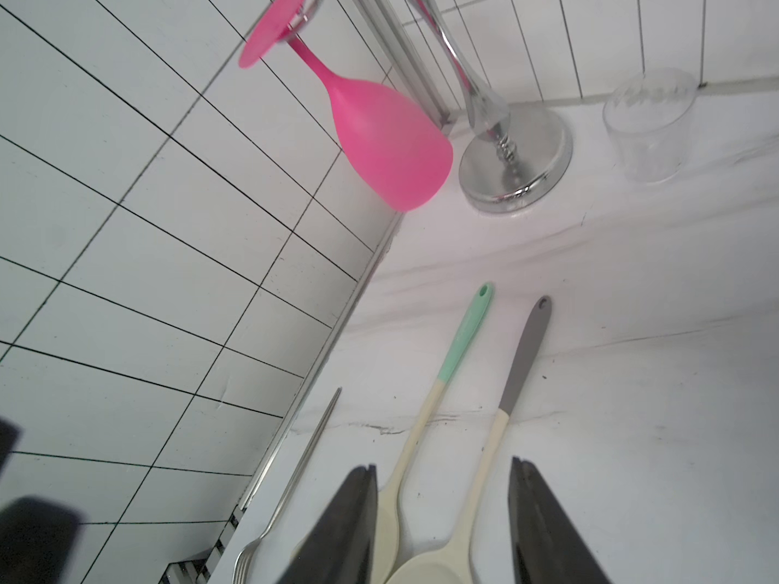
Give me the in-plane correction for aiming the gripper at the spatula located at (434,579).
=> left by 0.2 inches and down by 10.4 inches
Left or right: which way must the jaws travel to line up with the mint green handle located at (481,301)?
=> right
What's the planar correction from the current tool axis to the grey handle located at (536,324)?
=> right by 3.7 inches and down by 4.6 inches
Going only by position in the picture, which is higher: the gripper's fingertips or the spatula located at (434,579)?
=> the gripper's fingertips
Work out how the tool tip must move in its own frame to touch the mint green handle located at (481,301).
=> right by 1.7 inches, down by 4.7 inches and forward by 11.6 inches
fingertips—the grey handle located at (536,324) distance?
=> about 11.4 inches
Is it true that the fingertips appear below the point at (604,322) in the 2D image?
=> yes
